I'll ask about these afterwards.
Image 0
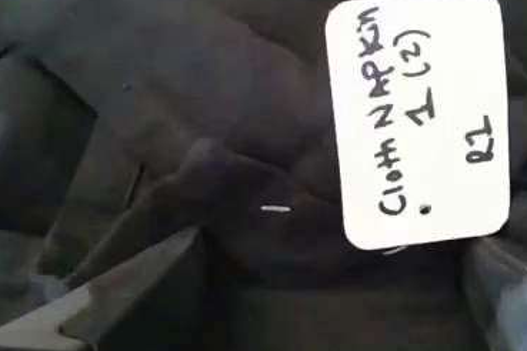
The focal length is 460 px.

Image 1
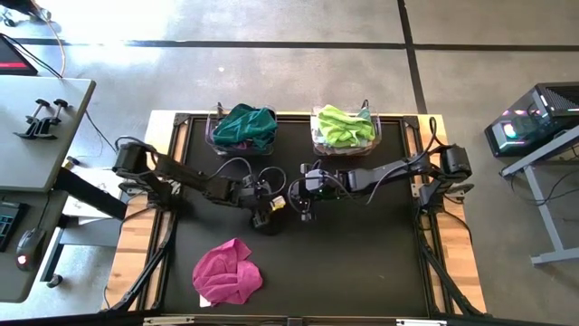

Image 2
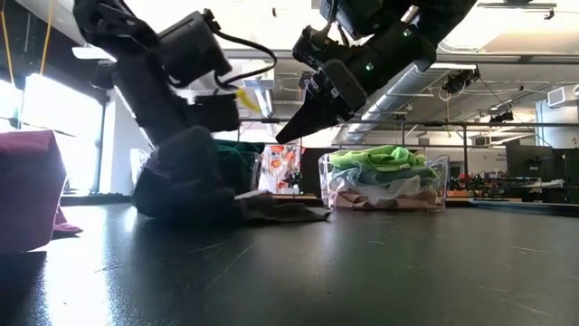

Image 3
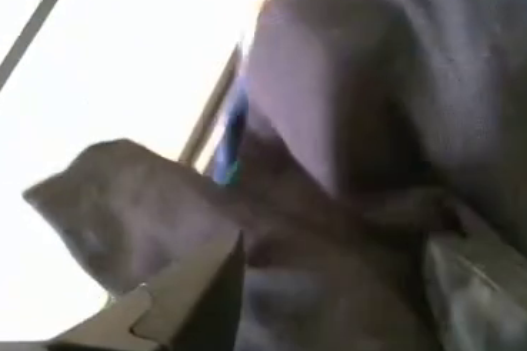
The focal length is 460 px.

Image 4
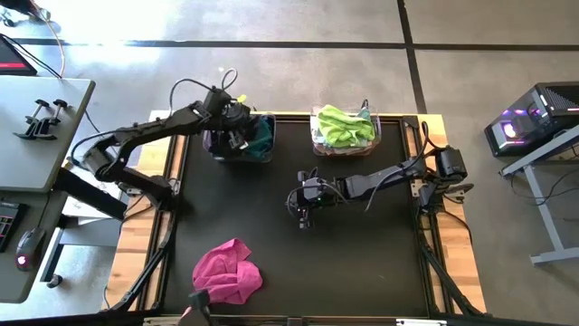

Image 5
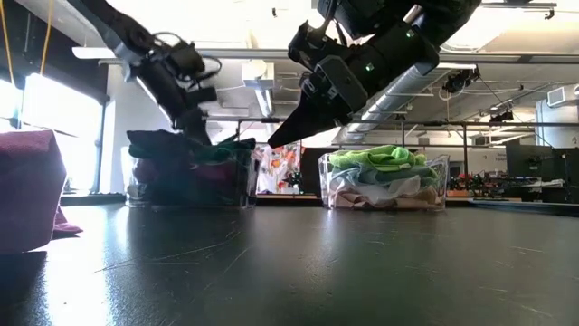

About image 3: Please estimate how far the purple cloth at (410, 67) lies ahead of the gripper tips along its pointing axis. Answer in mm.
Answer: 11mm
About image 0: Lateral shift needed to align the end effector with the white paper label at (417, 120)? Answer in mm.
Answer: 12mm right
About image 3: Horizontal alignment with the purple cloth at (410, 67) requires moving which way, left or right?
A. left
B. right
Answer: B
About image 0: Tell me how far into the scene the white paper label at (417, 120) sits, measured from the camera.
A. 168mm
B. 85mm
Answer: B
